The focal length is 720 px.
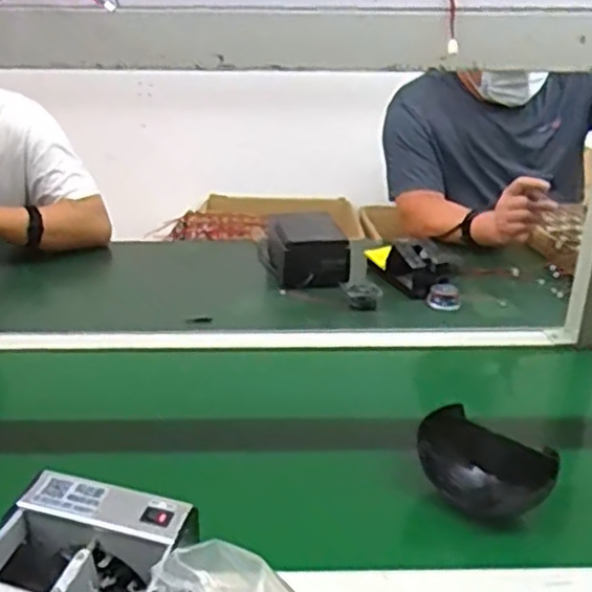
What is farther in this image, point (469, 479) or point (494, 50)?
point (469, 479)

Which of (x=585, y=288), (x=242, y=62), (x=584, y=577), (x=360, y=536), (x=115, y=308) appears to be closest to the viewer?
(x=242, y=62)

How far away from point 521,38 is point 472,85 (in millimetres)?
986

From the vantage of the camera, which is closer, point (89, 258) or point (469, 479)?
point (469, 479)

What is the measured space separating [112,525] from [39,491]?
0.210 ft

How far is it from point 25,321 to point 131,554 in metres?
0.904

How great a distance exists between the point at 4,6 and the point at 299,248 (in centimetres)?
79.1

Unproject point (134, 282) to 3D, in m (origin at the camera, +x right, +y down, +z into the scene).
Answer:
(-0.317, -0.028, 1.384)

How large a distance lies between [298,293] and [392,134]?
516mm

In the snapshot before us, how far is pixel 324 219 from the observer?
1309mm

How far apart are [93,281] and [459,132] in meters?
0.803

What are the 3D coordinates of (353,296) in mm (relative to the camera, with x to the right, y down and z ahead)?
(87, -2, 1128)

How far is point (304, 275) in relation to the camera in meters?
1.189

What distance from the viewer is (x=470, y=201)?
1.551m

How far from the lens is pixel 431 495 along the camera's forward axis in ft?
2.698

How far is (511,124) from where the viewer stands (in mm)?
1493

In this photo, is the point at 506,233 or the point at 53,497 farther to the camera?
the point at 506,233

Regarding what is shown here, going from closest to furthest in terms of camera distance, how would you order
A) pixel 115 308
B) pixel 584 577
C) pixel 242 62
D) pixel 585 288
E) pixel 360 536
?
1. pixel 242 62
2. pixel 584 577
3. pixel 360 536
4. pixel 585 288
5. pixel 115 308

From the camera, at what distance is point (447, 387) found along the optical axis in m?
1.612

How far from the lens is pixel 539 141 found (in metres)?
1.497

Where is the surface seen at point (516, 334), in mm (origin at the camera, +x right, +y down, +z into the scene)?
(313, 53, 1073)

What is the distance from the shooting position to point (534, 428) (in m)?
1.091

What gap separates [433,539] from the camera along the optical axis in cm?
81.6
